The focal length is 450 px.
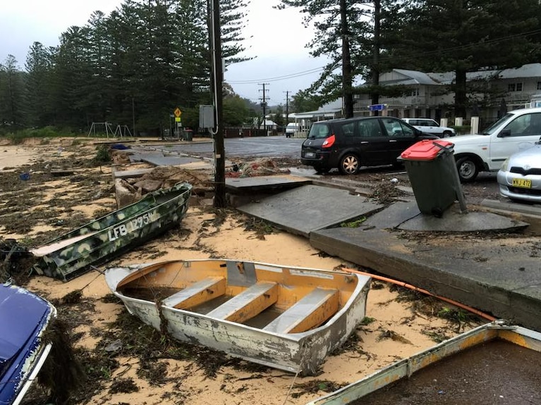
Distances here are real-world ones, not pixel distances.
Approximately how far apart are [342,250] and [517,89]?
171 feet

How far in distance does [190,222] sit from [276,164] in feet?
23.0

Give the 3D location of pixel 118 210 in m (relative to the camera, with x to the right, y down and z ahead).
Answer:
(-2.99, 0.17, 8.67)

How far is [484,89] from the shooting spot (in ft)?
135

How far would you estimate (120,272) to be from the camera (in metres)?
5.58

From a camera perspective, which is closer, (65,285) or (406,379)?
(406,379)

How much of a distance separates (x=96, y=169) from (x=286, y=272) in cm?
1934

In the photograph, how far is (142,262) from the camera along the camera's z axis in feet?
24.2

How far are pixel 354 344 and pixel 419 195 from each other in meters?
3.08

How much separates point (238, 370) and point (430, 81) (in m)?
53.7

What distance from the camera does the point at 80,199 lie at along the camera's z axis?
13.4 meters

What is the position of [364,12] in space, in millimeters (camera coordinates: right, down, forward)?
(7894, -16042, 37709)

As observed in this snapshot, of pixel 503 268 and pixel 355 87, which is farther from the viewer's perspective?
pixel 355 87

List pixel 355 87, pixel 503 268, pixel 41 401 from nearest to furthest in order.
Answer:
1. pixel 41 401
2. pixel 503 268
3. pixel 355 87

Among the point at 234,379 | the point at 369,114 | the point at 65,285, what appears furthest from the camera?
the point at 369,114

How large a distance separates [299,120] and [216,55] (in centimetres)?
6423

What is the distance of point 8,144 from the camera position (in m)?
61.1

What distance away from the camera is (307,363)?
11.6ft

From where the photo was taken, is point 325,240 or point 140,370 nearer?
point 140,370

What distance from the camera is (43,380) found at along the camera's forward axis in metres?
2.97

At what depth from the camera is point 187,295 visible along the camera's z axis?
16.2 ft

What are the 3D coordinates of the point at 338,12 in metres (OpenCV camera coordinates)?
(5.70, -16.06, 37.69)

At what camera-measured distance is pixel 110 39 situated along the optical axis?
199 feet
